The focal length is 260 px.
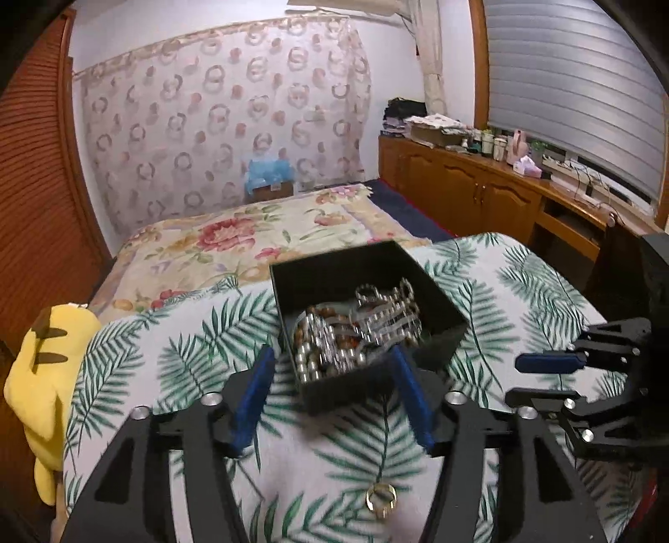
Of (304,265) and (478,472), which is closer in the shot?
(478,472)

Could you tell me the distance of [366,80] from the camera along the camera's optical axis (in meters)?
1.613

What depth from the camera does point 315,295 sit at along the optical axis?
0.846 feet

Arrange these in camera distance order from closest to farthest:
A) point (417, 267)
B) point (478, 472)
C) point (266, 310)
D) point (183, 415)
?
point (478, 472), point (183, 415), point (417, 267), point (266, 310)

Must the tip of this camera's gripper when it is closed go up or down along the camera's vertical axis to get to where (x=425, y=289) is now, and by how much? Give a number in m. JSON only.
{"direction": "up", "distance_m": 0.030}

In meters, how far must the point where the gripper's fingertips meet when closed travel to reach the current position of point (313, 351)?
0.055

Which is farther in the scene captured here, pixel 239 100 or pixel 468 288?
pixel 239 100

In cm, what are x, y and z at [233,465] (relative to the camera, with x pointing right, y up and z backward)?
(-7.3, -13.1, -14.1)

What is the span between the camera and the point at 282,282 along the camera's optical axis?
0.778 feet

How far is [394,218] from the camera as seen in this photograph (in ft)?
3.571

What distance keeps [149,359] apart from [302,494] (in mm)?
201

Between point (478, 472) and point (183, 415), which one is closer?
point (478, 472)

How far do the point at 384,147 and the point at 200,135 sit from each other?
1.506 meters

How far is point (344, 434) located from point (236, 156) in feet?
6.601

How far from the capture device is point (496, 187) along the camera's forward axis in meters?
1.127

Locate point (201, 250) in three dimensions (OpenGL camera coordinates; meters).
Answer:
(-0.535, 0.137, -0.938)

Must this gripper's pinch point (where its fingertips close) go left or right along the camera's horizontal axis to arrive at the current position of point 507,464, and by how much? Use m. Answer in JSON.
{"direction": "right", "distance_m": 0.052}

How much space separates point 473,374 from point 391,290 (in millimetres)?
124

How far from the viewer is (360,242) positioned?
3.022 feet

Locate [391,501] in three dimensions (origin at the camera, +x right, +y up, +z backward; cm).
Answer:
(3.8, -14.2, -12.0)

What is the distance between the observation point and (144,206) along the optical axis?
154.4 centimetres

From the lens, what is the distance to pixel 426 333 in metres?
0.222

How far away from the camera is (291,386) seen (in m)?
0.196

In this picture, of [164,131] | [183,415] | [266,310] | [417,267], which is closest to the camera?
[183,415]

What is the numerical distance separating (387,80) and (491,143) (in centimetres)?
106.3

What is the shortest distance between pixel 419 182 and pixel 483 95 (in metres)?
0.912

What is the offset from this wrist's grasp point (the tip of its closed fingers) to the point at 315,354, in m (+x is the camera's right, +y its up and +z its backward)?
(-0.013, -0.016, -0.049)
